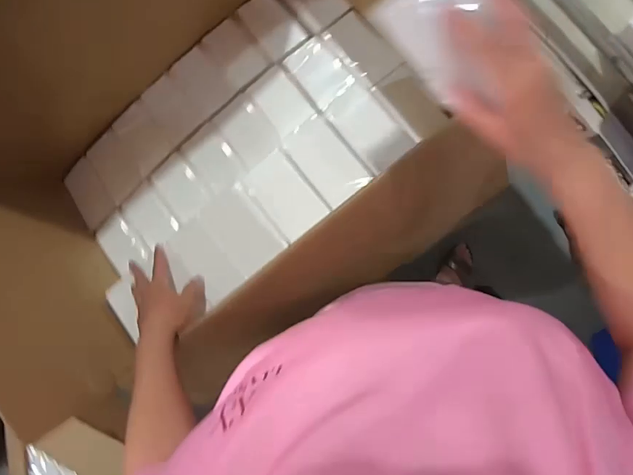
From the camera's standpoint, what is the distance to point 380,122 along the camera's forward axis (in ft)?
1.864

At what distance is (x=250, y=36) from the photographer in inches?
26.14

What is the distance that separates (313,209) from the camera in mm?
598

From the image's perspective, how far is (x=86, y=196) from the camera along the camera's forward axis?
71.9 cm

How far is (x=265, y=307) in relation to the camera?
1.725 feet

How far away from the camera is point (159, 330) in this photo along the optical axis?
0.471 meters

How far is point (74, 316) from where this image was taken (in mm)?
613

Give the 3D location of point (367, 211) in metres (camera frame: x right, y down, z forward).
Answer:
(0.057, -0.029, 0.496)

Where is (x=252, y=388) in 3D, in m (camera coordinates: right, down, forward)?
(-0.044, 0.100, 0.282)

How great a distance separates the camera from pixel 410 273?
124.3cm

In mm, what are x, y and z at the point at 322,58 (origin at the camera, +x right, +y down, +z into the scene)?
(5, -277, 654)

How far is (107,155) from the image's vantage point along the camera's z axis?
0.708 m
